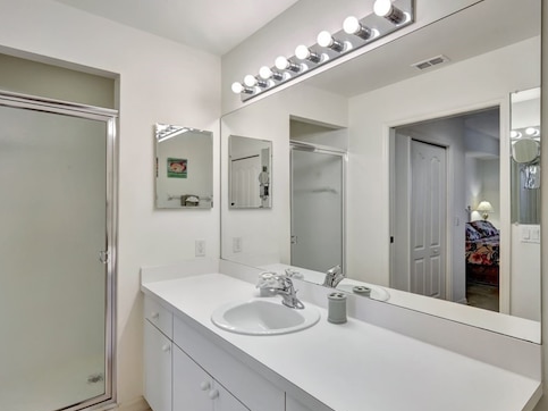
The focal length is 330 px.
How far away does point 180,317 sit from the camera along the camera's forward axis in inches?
60.3

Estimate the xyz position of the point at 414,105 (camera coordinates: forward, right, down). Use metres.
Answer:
(1.27, 0.56, -0.40)

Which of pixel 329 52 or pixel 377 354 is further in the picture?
pixel 329 52

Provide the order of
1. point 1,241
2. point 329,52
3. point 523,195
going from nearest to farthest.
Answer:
point 523,195
point 329,52
point 1,241

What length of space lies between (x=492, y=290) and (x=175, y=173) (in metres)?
1.81

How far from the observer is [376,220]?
4.65 ft

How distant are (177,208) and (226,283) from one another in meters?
0.58

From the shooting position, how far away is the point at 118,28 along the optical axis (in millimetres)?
1937

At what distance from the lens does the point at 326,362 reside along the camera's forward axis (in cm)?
100

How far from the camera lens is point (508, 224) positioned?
992 millimetres

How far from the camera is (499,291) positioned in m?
1.02

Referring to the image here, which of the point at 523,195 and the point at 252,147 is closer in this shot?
the point at 523,195

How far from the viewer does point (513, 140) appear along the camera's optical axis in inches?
38.3

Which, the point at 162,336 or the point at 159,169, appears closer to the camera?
the point at 162,336

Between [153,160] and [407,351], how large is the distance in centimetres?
173

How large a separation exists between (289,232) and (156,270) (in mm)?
882

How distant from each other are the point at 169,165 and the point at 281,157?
0.75 meters

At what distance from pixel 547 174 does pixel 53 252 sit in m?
2.46

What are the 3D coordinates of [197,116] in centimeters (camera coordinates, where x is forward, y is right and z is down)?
(223, -51, -60)

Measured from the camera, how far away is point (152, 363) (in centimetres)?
188

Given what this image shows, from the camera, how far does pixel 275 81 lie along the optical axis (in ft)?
6.08

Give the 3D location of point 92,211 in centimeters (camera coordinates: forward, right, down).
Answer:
(204, -111, 4)

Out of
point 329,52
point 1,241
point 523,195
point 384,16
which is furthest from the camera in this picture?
point 1,241
